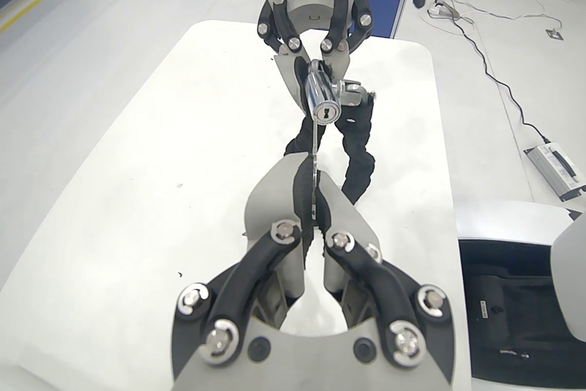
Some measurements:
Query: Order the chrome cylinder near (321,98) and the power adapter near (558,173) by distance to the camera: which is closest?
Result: the chrome cylinder
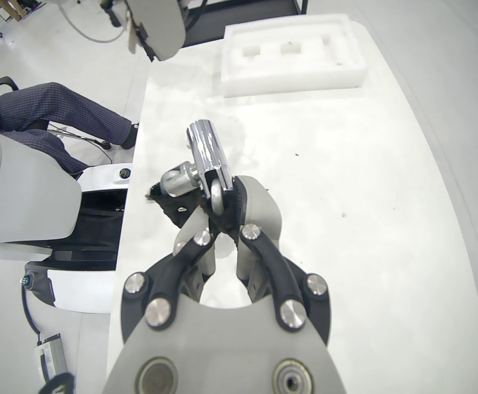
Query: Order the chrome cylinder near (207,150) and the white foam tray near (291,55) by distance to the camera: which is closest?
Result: the chrome cylinder
